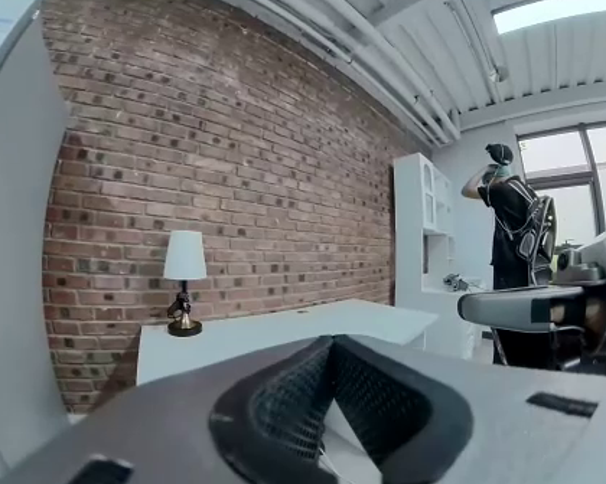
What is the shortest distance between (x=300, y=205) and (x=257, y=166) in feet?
1.112

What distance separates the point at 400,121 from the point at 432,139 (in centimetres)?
60.6

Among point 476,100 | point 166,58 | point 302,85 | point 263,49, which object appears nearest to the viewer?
point 166,58

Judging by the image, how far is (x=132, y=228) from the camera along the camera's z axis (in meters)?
0.768

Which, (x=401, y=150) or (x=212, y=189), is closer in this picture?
(x=212, y=189)

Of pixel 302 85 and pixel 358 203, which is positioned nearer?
pixel 302 85

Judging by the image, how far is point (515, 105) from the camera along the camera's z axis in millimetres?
1650

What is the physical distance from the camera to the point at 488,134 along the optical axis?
2085 mm

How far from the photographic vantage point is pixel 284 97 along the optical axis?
121.1 centimetres

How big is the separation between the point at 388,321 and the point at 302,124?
1.261 m

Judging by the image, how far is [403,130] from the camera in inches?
86.32

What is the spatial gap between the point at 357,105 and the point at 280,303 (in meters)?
1.709

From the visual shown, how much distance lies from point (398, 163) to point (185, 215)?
69.43 inches

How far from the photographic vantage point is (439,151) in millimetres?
2637

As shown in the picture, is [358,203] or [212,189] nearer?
[212,189]

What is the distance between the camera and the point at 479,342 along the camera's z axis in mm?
1904

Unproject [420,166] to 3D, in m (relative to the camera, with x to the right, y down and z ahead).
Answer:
(1.003, -0.649, 1.642)

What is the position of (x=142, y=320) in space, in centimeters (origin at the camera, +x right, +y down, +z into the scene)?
(-66.1, 32.6, 78.0)

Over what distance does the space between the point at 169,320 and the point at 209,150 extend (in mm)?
782

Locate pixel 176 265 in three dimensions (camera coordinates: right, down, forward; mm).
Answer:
(-457, 89, 744)

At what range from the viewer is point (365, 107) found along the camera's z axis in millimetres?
1743

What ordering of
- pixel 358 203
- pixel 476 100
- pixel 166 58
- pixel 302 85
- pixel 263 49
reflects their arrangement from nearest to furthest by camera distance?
1. pixel 166 58
2. pixel 263 49
3. pixel 302 85
4. pixel 358 203
5. pixel 476 100

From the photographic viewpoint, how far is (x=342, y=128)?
152.9cm
